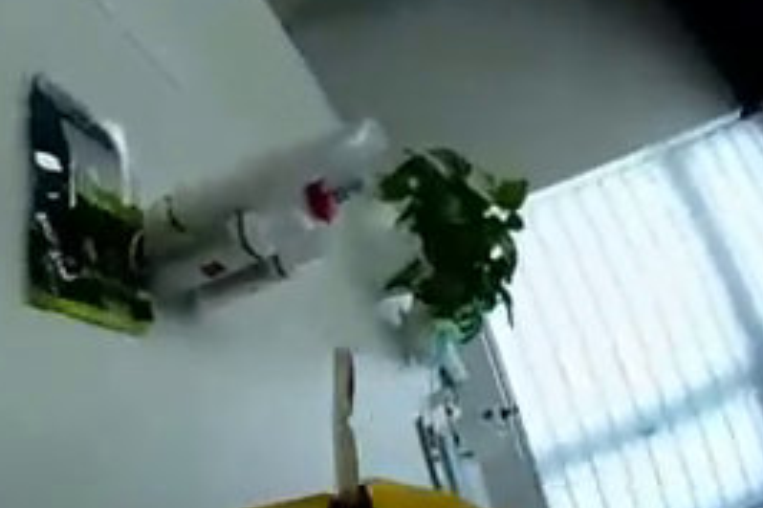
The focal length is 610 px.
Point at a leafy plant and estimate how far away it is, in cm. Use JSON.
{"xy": [463, 216], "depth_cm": 116.4}
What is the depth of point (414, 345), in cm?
130.6
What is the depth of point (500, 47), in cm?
303.3
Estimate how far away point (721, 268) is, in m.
2.35
